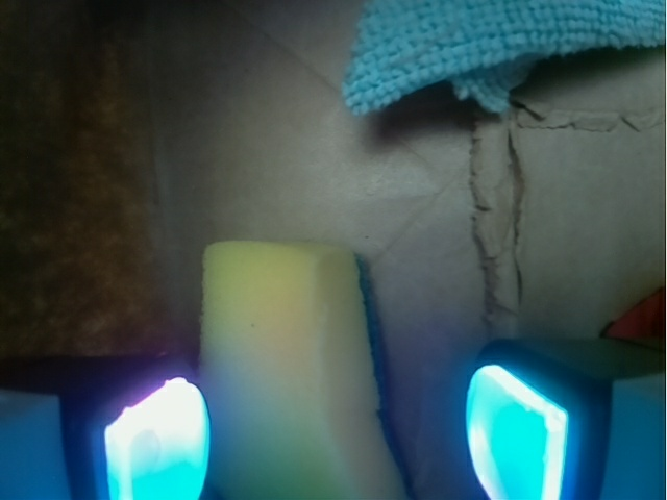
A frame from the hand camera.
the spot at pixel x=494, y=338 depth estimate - 0.077 meters.
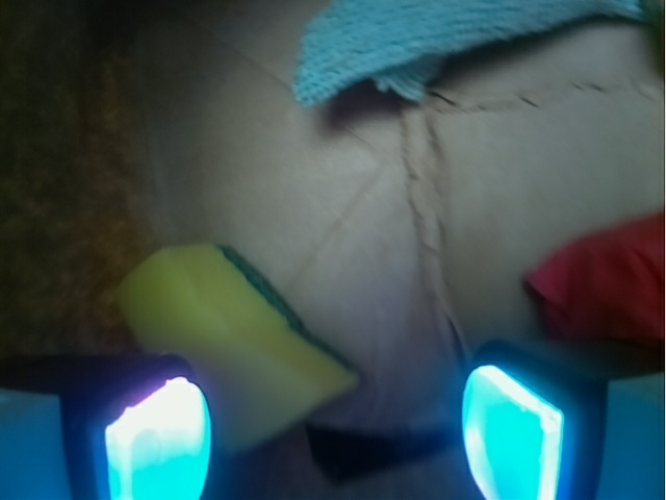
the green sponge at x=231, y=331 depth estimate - 0.084 meters.
